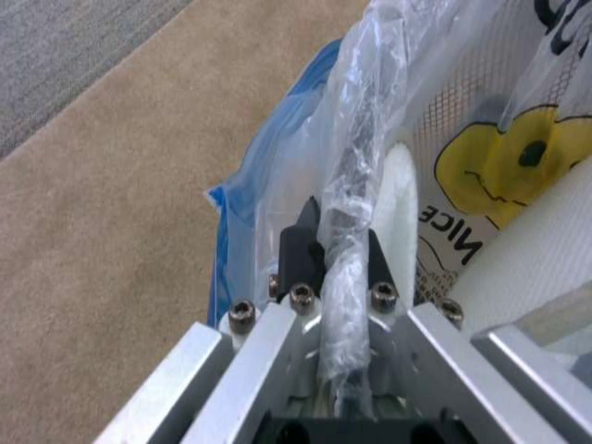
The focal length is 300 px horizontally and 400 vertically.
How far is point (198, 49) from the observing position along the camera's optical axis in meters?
0.64

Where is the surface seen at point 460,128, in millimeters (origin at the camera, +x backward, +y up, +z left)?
(-178, 43, -100)

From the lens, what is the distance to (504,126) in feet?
0.56

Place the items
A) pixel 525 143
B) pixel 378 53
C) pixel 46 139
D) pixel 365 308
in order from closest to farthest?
pixel 365 308
pixel 378 53
pixel 525 143
pixel 46 139

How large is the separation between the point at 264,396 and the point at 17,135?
2.112 ft

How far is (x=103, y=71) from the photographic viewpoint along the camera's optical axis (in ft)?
1.90

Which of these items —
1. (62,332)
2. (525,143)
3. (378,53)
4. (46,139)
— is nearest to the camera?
(378,53)

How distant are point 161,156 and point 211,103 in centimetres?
13.1

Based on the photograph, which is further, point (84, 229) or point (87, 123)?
point (87, 123)

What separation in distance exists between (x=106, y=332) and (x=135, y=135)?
0.26m

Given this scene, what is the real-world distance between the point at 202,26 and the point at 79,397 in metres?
0.59

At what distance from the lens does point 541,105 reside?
0.16 m

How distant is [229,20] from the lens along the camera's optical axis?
0.69m

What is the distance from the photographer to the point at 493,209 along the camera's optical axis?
0.677 feet

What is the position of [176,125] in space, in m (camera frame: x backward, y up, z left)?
(-0.549, 0.136, 0.221)

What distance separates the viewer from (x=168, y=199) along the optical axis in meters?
0.49

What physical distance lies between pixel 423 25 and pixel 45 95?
0.66 m

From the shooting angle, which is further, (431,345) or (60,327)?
(60,327)

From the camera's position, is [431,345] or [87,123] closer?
[431,345]

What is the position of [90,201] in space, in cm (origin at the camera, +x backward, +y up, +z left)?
(-46.5, 2.6, 32.6)

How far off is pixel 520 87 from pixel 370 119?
0.10 m

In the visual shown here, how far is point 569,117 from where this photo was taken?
0.16 metres

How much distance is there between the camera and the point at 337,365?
0.09 metres
